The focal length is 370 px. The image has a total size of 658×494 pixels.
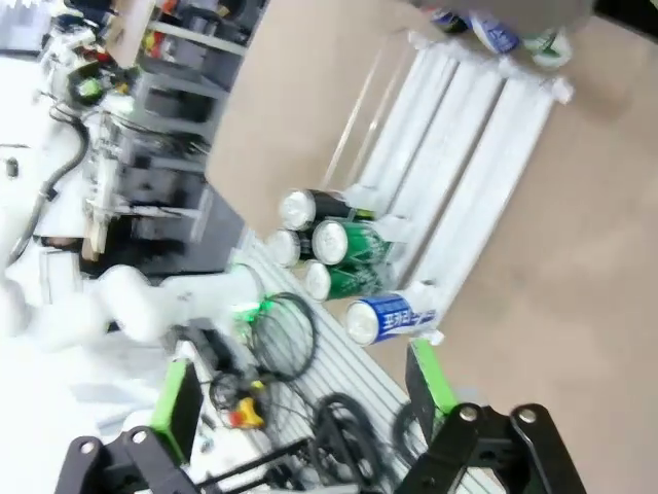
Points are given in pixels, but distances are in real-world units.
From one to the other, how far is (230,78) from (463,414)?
9.292 ft

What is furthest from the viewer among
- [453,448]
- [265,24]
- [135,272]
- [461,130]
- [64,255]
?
[64,255]

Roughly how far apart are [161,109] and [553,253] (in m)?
2.773

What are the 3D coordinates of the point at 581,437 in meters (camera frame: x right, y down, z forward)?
(0.313, 0.226, 0.347)

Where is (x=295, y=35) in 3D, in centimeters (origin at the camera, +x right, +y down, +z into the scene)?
(-7.2, -46.4, 69.0)

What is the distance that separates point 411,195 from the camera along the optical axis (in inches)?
20.25

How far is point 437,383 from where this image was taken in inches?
4.42

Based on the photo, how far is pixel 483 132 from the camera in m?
0.436

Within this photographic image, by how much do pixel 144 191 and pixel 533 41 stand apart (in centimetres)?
344.9

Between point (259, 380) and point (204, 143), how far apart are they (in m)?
2.039

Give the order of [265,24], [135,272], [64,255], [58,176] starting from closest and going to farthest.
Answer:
1. [58,176]
2. [265,24]
3. [135,272]
4. [64,255]

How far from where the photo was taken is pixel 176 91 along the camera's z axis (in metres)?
2.471

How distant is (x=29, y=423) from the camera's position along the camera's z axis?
1.588m

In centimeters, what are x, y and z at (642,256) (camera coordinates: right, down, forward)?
(34.7, 0.1, 31.0)

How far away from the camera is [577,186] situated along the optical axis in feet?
1.189

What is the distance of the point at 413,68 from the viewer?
1.640 feet

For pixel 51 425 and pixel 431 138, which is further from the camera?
pixel 51 425

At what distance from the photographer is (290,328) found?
3.087 ft

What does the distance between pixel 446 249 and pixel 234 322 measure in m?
0.706

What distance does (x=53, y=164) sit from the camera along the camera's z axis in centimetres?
65.1

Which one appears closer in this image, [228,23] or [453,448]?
[453,448]

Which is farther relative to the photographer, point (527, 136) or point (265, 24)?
point (265, 24)

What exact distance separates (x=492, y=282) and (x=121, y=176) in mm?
3327
